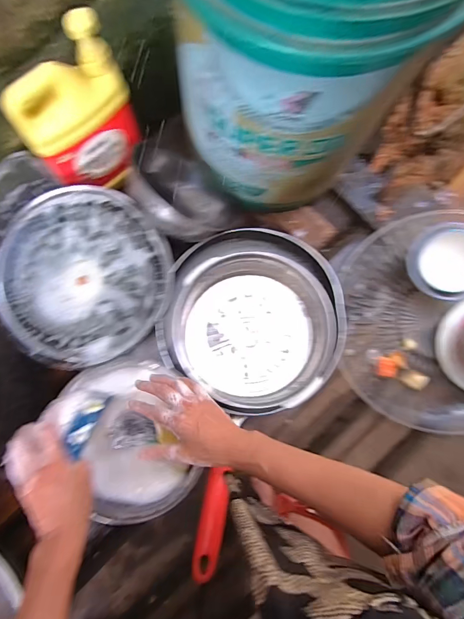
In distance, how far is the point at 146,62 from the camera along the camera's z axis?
555 mm

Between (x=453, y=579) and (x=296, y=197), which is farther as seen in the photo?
(x=296, y=197)

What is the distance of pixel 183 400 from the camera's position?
1.383 feet

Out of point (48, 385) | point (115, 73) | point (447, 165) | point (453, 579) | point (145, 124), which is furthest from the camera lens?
point (447, 165)

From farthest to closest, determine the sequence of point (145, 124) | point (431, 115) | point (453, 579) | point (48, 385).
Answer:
point (431, 115) → point (145, 124) → point (48, 385) → point (453, 579)

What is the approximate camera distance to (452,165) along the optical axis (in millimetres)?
1788

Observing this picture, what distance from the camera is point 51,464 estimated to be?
36.1cm

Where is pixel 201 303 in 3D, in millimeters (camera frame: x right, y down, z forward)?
(-53, -7, 593)

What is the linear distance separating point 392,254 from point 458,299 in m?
0.12

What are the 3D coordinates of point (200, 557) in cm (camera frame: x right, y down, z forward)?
(-4.2, 32.3, 43.5)

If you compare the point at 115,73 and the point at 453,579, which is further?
the point at 115,73

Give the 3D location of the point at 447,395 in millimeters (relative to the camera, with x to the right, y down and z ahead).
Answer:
(335, 138, 583)

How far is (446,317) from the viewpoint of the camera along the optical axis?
575 millimetres

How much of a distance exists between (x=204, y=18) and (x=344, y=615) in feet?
1.47

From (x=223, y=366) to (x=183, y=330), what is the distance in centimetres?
8.9

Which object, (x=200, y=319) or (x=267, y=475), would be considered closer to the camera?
(x=267, y=475)

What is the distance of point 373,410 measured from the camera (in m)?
0.58

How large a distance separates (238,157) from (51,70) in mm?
249

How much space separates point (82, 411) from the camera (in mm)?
401

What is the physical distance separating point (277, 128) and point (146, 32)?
0.945 ft

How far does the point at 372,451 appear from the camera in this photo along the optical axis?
0.57m

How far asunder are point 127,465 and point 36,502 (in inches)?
6.56

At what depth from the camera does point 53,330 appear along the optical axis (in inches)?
19.26
